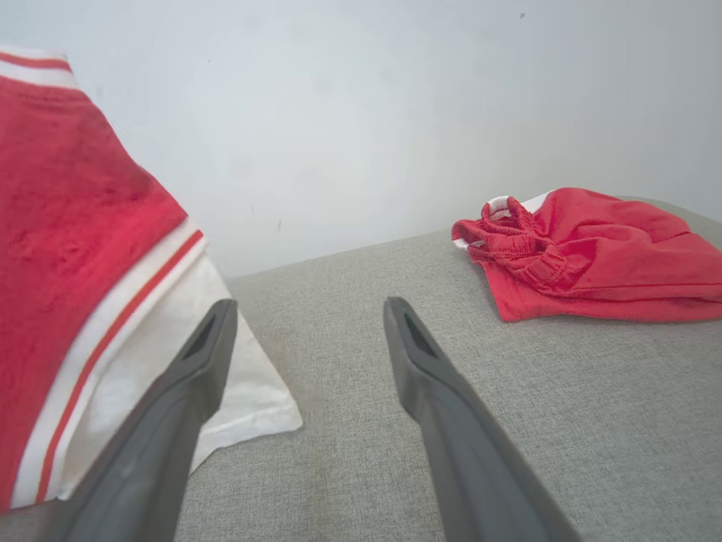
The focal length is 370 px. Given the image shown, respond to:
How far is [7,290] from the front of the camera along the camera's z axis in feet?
0.41

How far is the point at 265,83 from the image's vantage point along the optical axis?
464mm

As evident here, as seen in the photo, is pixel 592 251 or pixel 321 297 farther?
pixel 321 297

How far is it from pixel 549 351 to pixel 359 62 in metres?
0.41

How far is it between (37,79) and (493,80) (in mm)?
506

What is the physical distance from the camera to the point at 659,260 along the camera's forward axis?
0.784ft

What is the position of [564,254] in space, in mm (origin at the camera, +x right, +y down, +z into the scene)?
(145, -12, 278)

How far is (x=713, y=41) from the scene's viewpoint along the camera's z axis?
492mm

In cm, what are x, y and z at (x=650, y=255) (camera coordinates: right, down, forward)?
(17.7, -0.9, 24.0)

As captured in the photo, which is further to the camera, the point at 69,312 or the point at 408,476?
the point at 408,476

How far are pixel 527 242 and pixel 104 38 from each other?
533mm

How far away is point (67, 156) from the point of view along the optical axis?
12.4 cm

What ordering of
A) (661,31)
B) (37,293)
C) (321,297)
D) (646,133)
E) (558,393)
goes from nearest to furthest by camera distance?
(37,293) < (558,393) < (321,297) < (661,31) < (646,133)

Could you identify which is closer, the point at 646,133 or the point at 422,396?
the point at 422,396

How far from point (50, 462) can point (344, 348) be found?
17.5cm

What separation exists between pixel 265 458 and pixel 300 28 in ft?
1.54

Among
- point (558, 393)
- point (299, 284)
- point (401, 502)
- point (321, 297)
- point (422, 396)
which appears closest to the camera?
point (422, 396)

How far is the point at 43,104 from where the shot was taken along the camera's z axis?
11.6cm

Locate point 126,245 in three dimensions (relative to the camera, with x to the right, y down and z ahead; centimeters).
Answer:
(-9.3, -1.0, 13.7)

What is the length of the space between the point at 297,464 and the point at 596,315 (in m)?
0.20

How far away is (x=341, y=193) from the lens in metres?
0.54

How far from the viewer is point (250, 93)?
0.47 m

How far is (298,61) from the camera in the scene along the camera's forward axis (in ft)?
1.50
